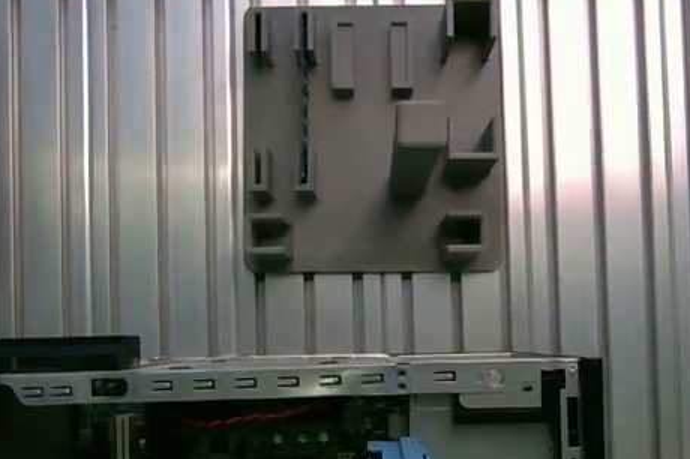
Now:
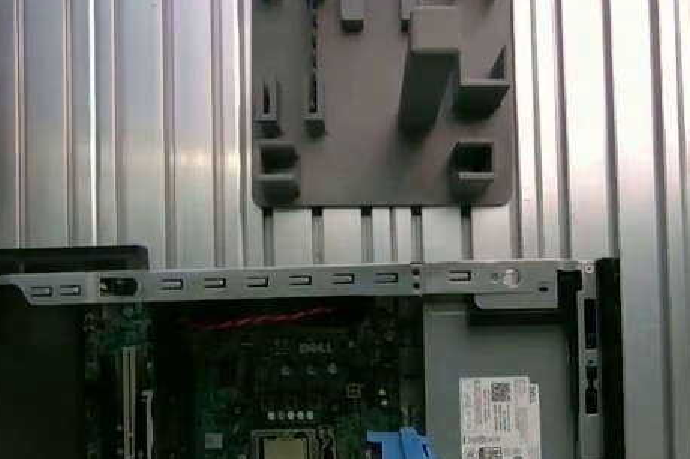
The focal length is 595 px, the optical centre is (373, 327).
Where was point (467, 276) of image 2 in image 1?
[452, 377]
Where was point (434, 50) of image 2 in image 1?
[421, 144]
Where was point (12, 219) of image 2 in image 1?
[7, 287]
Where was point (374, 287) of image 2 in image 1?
[360, 388]
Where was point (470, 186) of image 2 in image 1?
[459, 257]
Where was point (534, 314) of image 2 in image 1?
[518, 413]
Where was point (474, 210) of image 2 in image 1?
[464, 276]
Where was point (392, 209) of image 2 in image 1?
[383, 275]
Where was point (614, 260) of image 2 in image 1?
[596, 360]
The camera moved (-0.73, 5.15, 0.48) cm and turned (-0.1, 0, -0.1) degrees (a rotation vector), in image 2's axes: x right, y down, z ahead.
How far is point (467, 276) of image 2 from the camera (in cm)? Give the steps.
Match in image 1: (452, 377)
Lens distortion: small
Without the rotation = (452, 377) rotated by (0.1, 0, 0.1) degrees = (452, 376)
Parallax in y = 376 − 276 = 100 px
Pixels from centre = 376 − 327 = 49 px
Depth = (focal length × move down − pixels from centre × move ahead) ÷ parallax = (595 × 5.15 − 49 × 0.48) ÷ 100 = (3064.25 − 23.52) ÷ 100 = 3040.73 ÷ 100 = 30.4 cm
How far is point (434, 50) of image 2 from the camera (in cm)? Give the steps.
Match in image 1: (421, 144)
Lens distortion: small
Without the rotation = (421, 144) rotated by (0.1, 0, 0.1) degrees = (421, 143)
Parallax in y = 143 − 50 = 93 px
Pixels from centre = 143 − 327 = -184 px
Depth = (focal length × move down − pixels from centre × move ahead) ÷ parallax = (595 × 5.15 − (-184) × 0.48) ÷ 93 = (3064.25 − (-88.32)) ÷ 93 = 3152.57 ÷ 93 = 33.9 cm
